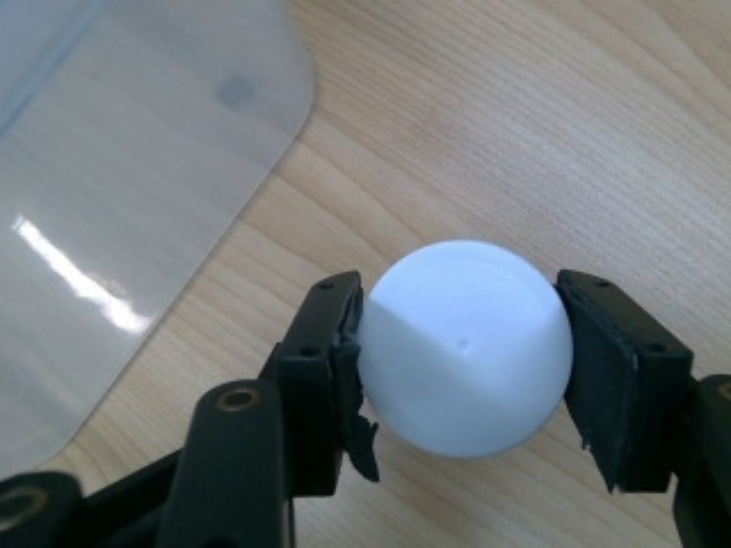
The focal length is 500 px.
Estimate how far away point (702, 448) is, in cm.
6.1
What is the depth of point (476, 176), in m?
0.164
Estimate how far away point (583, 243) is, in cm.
15.9
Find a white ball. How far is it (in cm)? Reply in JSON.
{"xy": [462, 336], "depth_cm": 8.6}
